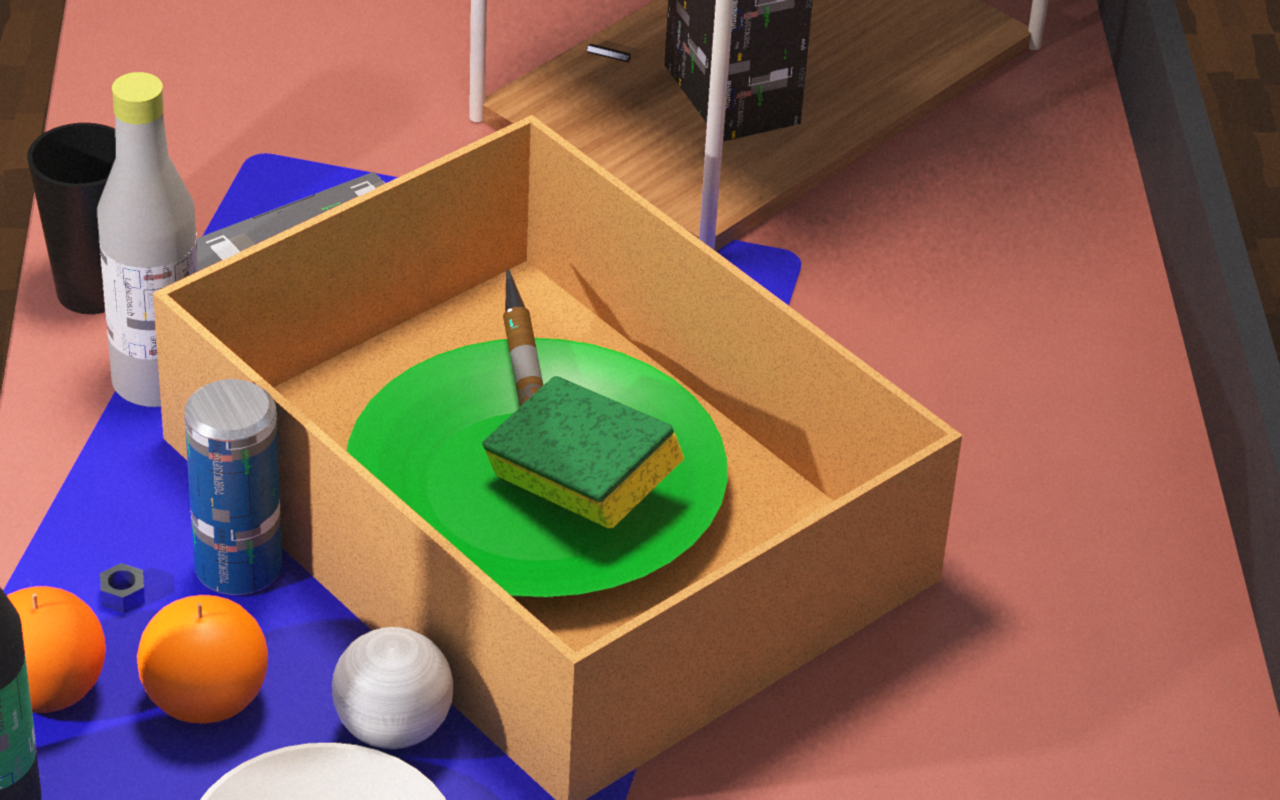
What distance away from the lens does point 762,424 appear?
205.3 cm

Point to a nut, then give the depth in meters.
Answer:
(121, 579), 1.943 meters

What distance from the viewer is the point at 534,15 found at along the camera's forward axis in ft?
7.941

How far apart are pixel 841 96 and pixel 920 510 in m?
0.504

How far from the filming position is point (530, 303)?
2160 millimetres

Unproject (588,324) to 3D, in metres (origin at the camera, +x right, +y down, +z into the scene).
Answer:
(-0.034, -0.050, 2.146)

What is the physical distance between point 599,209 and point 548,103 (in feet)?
0.775

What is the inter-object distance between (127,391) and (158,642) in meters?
0.283

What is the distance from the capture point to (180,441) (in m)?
2.029

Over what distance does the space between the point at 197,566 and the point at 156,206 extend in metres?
0.223

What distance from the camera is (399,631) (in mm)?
1837

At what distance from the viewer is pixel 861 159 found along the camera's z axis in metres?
2.304

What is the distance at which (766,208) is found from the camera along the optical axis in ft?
7.343

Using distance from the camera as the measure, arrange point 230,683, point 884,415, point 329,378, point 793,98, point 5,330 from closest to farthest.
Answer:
point 230,683
point 884,415
point 329,378
point 793,98
point 5,330

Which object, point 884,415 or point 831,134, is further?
point 831,134

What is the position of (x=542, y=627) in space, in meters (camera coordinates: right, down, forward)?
(-0.054, 0.125, 1.769)

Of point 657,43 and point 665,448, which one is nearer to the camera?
point 665,448

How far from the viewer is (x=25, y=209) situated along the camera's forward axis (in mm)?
3449
